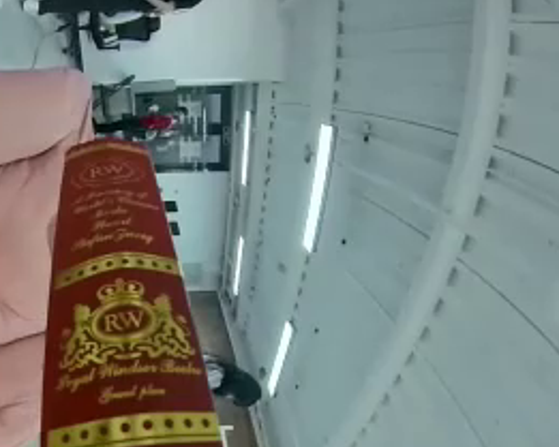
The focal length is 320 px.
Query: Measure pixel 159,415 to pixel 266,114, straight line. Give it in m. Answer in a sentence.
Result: It comes to 5.51 m.
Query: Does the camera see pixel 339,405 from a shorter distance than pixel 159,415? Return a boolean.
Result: False
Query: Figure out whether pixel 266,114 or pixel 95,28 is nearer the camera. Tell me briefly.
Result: Going with pixel 95,28.
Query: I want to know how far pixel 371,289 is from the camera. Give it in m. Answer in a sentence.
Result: It's about 3.13 m away.
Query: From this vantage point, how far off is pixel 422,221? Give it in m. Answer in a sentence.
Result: The camera is 2.59 m from pixel 422,221.
